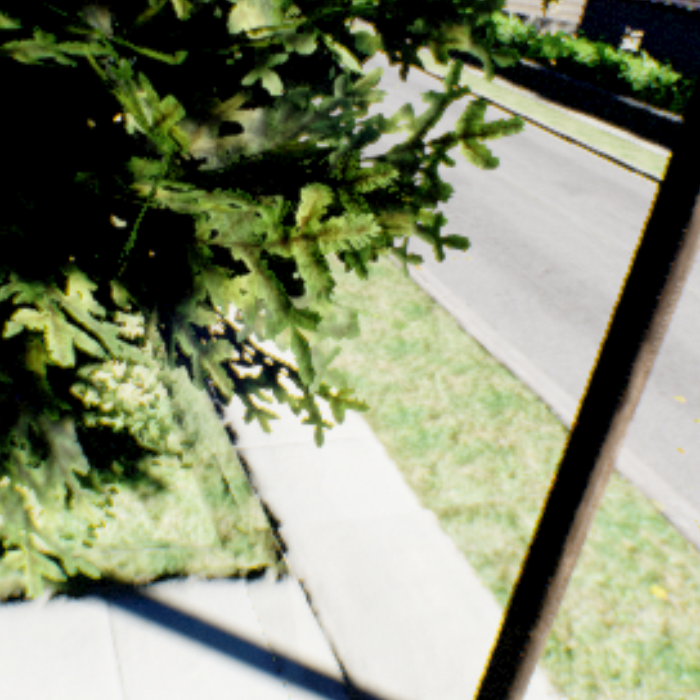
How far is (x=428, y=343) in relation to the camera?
8.43m

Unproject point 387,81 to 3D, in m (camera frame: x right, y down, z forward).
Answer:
(1.03, -7.67, 22.51)

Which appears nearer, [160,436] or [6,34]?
[6,34]

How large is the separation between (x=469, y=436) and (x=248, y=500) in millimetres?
2175

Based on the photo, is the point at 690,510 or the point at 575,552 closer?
the point at 575,552

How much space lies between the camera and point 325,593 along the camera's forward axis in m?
5.24

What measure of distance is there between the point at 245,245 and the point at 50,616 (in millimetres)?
2535

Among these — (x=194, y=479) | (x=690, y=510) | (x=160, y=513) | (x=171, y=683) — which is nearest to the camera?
(x=171, y=683)

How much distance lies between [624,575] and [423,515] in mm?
1386

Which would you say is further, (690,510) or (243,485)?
(690,510)

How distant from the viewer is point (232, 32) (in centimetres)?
399

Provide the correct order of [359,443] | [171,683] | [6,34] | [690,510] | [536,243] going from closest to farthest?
1. [6,34]
2. [171,683]
3. [359,443]
4. [690,510]
5. [536,243]

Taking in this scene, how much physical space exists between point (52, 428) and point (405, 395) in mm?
3851

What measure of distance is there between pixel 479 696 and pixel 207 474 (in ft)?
7.98

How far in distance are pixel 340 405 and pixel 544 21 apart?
5167 centimetres

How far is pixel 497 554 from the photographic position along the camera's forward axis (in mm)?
5916

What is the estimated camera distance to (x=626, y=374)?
135 inches

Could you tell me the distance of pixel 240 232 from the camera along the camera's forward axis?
3319mm

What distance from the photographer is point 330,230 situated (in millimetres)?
2940

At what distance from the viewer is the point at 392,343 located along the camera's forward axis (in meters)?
8.26

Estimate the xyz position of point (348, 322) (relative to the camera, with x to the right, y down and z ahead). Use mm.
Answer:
(-19, -180, 4712)

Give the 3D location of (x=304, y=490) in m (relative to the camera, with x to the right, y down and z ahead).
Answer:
(-0.34, 0.94, 6.01)

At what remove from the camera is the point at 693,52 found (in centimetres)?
2433
